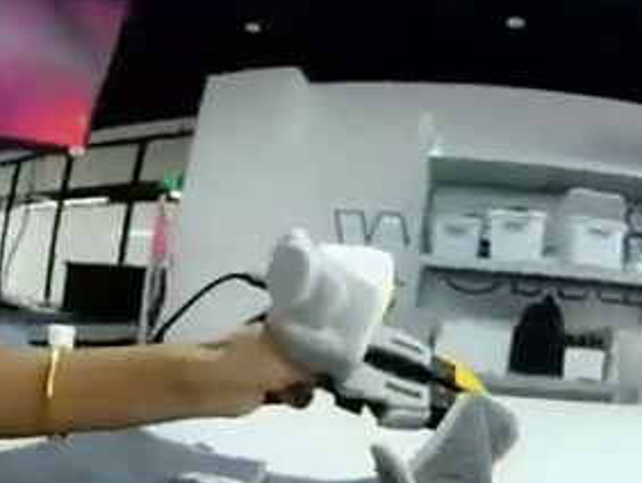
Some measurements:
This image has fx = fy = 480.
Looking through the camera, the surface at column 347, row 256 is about 291 mm away.
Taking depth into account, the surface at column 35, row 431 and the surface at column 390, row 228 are 2747 mm apart.
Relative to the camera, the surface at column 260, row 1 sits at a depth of 2861 mm.
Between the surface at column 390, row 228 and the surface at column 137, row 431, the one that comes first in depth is the surface at column 137, row 431.
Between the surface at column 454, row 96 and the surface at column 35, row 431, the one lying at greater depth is the surface at column 454, row 96.
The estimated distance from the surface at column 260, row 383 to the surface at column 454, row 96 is 3100 mm.
